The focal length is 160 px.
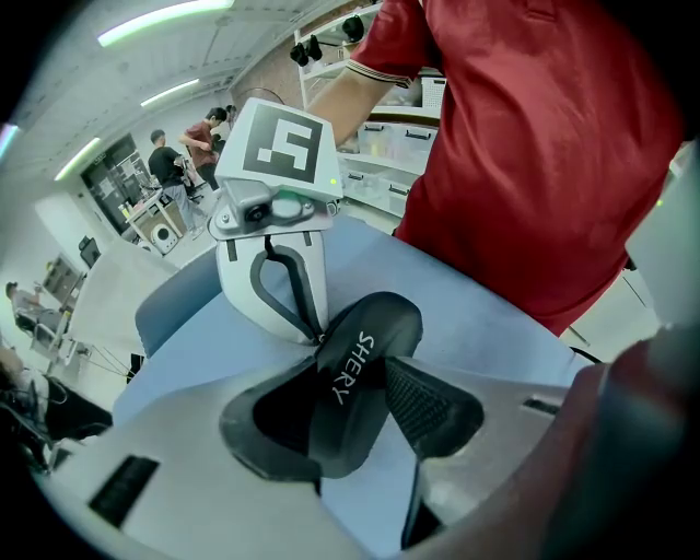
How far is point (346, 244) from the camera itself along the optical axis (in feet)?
0.903

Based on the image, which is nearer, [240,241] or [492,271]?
[240,241]

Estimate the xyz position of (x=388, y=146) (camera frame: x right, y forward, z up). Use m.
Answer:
(0.305, 1.153, 1.098)

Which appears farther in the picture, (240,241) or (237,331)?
(237,331)

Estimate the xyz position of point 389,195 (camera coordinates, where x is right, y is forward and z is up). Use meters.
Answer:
(0.361, 1.473, 0.788)

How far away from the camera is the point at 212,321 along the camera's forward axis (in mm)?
195

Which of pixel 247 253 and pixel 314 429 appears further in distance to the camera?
pixel 247 253

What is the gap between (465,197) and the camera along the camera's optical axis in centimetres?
18.5

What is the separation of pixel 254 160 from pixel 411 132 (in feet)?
4.584

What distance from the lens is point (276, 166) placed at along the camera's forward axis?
100 millimetres

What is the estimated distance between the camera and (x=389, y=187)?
1.411 meters

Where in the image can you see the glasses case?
(356, 383)

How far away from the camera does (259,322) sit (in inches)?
4.78

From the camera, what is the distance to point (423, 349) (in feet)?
0.554

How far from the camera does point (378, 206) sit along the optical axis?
5.448ft

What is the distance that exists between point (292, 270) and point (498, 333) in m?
0.262

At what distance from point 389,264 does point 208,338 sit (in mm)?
286

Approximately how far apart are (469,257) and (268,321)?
0.270 meters
